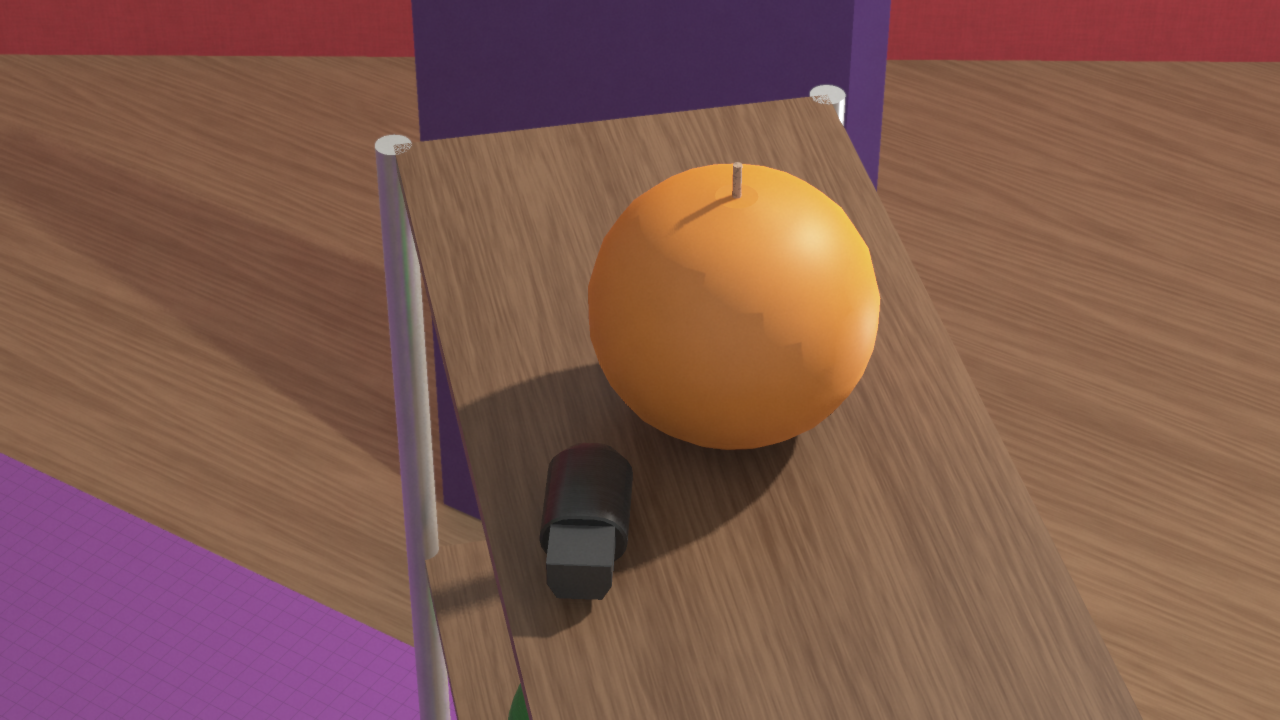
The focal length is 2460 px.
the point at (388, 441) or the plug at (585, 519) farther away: the point at (388, 441)
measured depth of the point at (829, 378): 0.7m
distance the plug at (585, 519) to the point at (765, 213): 0.1m
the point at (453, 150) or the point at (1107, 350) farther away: the point at (1107, 350)
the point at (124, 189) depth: 3.4m
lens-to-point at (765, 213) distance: 0.7m
